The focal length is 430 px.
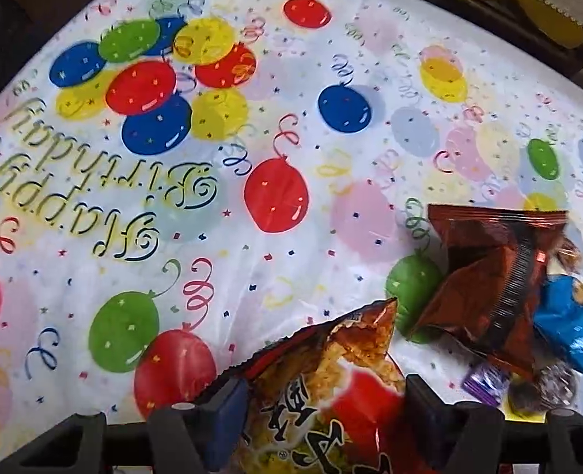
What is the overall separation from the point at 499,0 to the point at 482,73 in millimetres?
1639

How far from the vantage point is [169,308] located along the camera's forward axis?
20.4 cm

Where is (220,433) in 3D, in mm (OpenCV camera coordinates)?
(-19, 49, 101)

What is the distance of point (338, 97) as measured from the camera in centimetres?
28.6

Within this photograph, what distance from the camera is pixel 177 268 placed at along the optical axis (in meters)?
0.213

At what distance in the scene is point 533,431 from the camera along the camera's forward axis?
81 mm

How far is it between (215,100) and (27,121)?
0.407ft

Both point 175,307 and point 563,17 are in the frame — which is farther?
point 563,17

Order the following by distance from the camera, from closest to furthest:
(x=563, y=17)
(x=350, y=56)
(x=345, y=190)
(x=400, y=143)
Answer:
(x=345, y=190), (x=400, y=143), (x=350, y=56), (x=563, y=17)

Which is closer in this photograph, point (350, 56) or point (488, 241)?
point (488, 241)

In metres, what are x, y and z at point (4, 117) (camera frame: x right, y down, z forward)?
(-0.188, -0.083, 0.229)

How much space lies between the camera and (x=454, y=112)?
308 millimetres

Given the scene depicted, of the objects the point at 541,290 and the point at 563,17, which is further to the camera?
the point at 563,17

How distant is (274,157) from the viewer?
0.253 meters

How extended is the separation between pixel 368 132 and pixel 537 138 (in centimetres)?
16.7

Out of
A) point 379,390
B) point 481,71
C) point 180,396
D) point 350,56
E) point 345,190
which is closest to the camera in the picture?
point 379,390

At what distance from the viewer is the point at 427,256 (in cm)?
24.7

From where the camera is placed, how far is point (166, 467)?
0.230ft

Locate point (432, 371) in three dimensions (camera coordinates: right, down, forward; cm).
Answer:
(7.6, 7.2, 21.7)

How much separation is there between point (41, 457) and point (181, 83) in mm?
243

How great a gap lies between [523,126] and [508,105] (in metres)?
0.023

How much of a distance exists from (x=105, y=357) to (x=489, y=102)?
1.097 ft

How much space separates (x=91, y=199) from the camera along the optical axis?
8.69 inches
